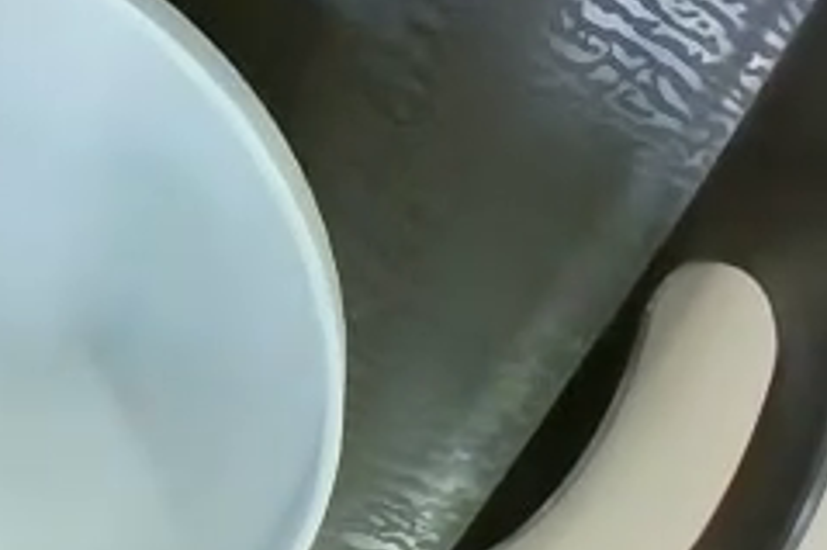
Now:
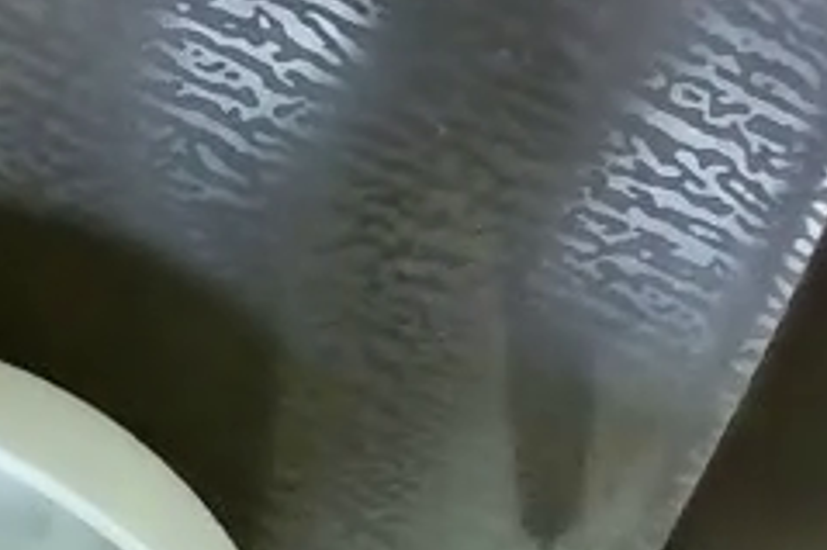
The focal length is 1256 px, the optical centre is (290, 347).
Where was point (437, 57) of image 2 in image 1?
out of view
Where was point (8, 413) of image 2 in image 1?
out of view
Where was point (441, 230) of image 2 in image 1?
out of view
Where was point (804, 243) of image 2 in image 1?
out of view
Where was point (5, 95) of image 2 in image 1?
out of view
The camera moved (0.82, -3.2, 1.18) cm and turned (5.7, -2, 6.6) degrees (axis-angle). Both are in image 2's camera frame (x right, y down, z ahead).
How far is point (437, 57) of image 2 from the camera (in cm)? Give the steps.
Same point in image 1: out of view, so can't triangulate
Depth: about 15.2 cm
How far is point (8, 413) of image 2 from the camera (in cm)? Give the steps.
Same point in image 1: out of view, so can't triangulate
Depth: about 12.1 cm
